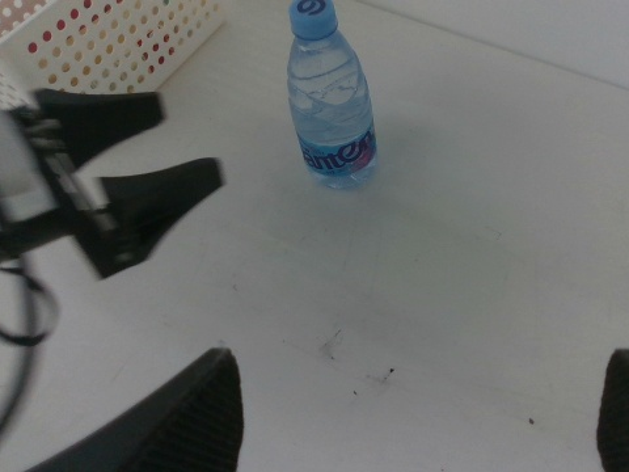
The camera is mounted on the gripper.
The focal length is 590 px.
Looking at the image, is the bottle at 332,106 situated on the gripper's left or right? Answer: Left.
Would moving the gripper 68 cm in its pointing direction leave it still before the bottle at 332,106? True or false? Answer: False.
